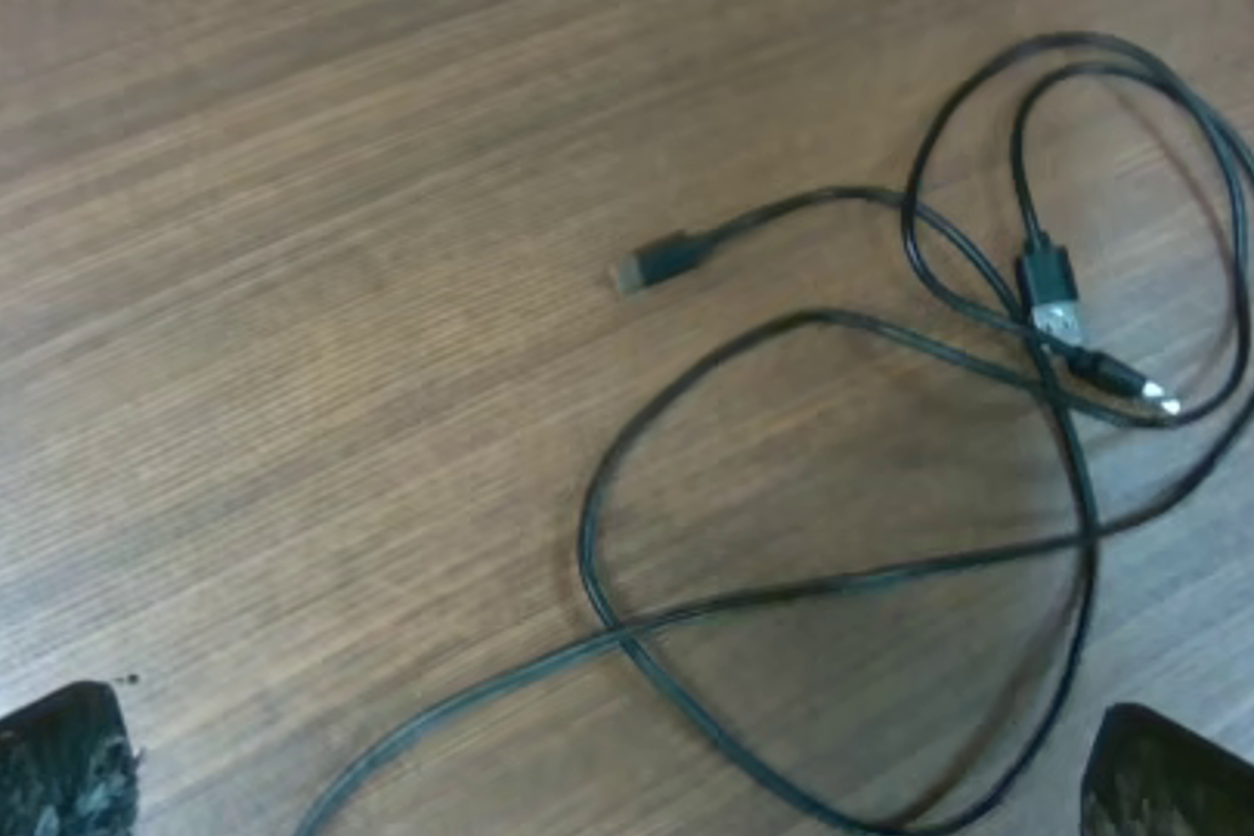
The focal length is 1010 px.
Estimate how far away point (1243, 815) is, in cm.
7.3
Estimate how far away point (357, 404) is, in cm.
25.4
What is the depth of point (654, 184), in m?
0.284
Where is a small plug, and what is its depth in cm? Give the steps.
Pixel: (676, 252)
Edge pixels: (613, 280), (707, 240)
Size in the image = √((707 − 613)² + (280 − 240)²) = 102 px
Physical size ≈ 2.8 cm
Distance from the camera = focal length × physical size ÷ size in the image = 1010 × 2.8 ÷ 102 = 27.7 cm
